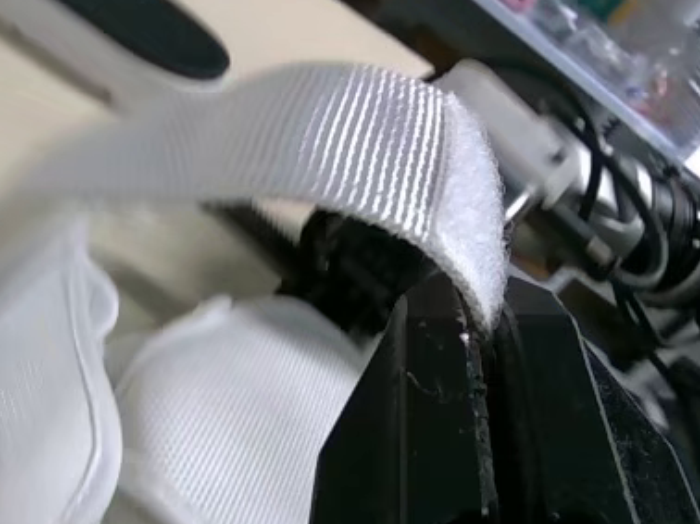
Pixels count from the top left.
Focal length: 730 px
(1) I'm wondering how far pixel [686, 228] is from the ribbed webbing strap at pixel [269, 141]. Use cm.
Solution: Roughly 30.7 cm.
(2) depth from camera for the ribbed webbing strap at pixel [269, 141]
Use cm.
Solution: Approximately 8.2 cm.
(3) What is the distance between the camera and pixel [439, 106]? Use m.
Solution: 0.092 m, roughly.
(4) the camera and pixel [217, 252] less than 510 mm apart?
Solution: Yes.
